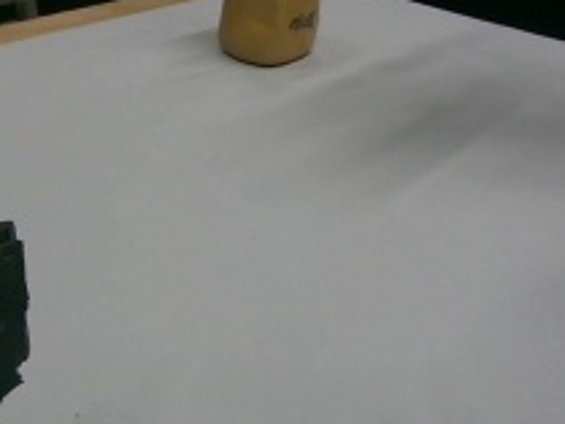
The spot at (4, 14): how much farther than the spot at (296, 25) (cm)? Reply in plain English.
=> Depth-wise, the spot at (4, 14) exceeds the spot at (296, 25) by 133.0 centimetres.
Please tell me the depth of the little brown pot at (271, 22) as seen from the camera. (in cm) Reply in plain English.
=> The camera's distance to the little brown pot at (271, 22) comes out to 45.0 centimetres.
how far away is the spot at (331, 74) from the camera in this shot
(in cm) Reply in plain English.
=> Measured from the camera, the spot at (331, 74) is 46.7 centimetres away.
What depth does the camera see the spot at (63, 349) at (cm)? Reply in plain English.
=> The photo places the spot at (63, 349) at a depth of 21.4 centimetres.
